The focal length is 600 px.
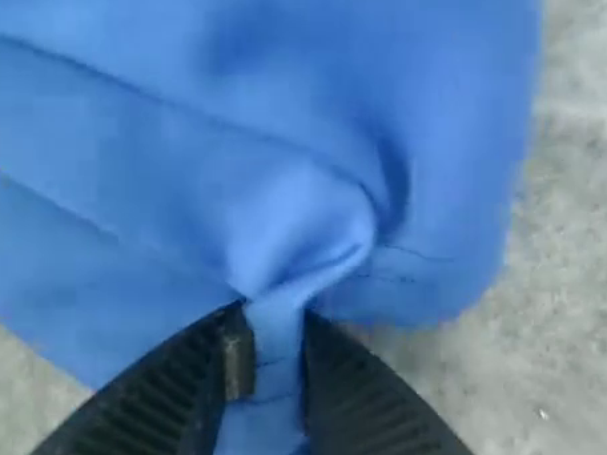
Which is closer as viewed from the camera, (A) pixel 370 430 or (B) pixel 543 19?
(A) pixel 370 430

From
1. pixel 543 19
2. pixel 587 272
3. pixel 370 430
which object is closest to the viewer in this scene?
pixel 370 430

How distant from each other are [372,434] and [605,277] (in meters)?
0.08

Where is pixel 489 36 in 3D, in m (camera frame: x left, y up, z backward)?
(-0.036, 0.037, -0.115)

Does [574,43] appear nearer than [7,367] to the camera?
Yes

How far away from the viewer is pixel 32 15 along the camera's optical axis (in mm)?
115

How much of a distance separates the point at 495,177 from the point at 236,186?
2.15 inches

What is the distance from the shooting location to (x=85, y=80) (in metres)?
0.12

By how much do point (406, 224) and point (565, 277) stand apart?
0.04m

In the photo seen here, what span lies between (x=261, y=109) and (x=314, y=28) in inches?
0.75

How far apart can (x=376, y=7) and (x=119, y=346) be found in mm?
93

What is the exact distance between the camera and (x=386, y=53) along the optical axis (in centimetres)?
11.8

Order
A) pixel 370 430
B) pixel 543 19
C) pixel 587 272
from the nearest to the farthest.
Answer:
pixel 370 430
pixel 543 19
pixel 587 272

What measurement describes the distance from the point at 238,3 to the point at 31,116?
0.05 m

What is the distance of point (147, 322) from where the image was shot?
5.40 inches

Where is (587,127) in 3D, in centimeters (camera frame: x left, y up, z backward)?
(-6.1, 2.2, -12.9)

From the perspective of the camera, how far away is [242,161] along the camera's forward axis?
0.408 ft

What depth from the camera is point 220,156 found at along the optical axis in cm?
12.4

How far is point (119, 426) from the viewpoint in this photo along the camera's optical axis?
0.300ft

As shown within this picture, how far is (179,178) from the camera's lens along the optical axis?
0.12 metres

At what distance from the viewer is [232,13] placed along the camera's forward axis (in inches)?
4.55

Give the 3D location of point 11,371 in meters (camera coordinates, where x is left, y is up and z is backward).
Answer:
(0.074, -0.036, -0.152)

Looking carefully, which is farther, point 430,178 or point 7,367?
point 7,367
